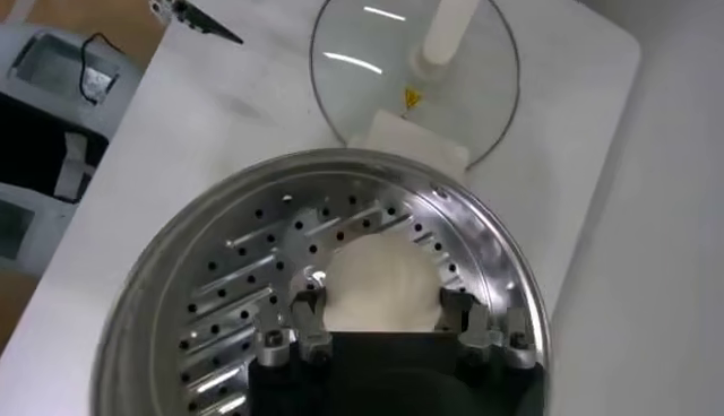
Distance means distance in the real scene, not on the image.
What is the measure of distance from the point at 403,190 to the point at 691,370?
0.33 metres

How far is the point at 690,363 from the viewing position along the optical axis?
1.164 feet

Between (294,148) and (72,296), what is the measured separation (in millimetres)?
292

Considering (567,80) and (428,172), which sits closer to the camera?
(428,172)

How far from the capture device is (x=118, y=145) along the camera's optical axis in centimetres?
41.4

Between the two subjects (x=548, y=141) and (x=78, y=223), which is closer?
(x=78, y=223)

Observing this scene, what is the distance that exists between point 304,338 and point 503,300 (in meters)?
0.19

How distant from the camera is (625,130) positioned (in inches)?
21.48

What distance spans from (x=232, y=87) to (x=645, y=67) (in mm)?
600

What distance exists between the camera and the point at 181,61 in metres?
0.43

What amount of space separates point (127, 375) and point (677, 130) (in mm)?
635

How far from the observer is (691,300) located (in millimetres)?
376

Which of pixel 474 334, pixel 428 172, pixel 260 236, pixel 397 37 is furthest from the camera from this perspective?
pixel 397 37

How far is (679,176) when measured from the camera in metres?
0.44

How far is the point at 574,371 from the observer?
0.47 m

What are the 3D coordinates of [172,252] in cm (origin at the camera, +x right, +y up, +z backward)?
(-12.9, -2.9, -24.5)

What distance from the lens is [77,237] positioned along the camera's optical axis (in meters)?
0.40

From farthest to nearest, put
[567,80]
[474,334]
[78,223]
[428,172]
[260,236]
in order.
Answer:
[567,80]
[78,223]
[260,236]
[428,172]
[474,334]

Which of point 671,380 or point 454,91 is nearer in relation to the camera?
point 671,380

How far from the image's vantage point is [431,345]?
0.16 metres

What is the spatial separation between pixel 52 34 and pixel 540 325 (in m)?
1.18

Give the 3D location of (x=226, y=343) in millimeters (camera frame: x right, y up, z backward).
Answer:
(-108, -104, -287)

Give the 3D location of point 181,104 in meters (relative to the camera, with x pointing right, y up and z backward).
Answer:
(-0.215, 0.122, -0.428)
